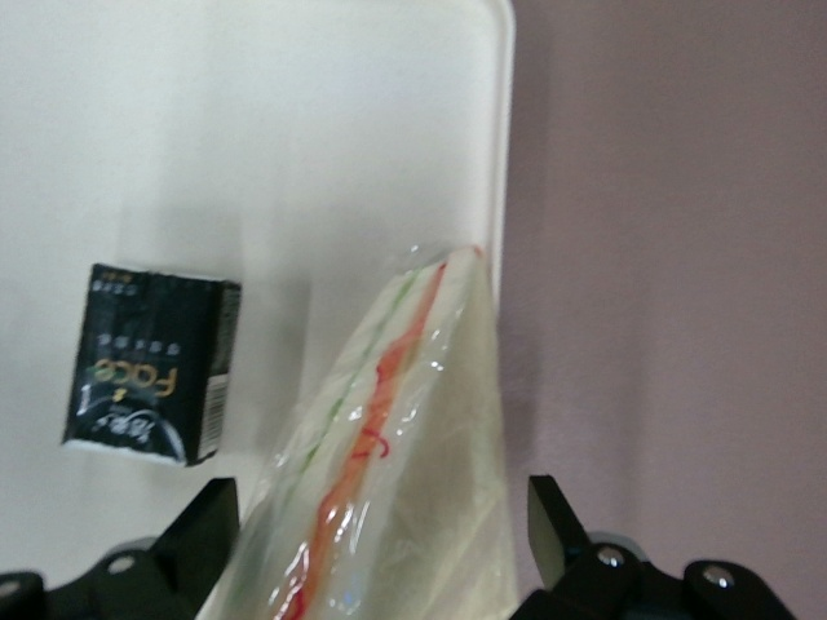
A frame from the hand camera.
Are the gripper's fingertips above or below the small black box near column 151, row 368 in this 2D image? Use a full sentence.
In the 2D image, the gripper's fingertips are below the small black box near column 151, row 368.
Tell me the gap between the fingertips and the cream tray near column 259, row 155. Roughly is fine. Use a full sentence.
From the fingertips, the distance to the cream tray near column 259, row 155 comes to 15 cm.
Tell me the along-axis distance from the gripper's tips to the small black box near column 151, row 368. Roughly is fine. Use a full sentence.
The fingertips would draw level with the small black box near column 151, row 368 after a forward move of 4 cm.
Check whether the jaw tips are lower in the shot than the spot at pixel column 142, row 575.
No.
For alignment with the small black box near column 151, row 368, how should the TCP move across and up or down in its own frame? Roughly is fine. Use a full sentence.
In the plane normal to the approach direction, the tool must move to align with the small black box near column 151, row 368 by 9 cm left and 3 cm up.
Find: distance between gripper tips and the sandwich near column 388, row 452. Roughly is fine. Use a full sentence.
Distance from the claw tips to the sandwich near column 388, row 452 is estimated at 2 cm.
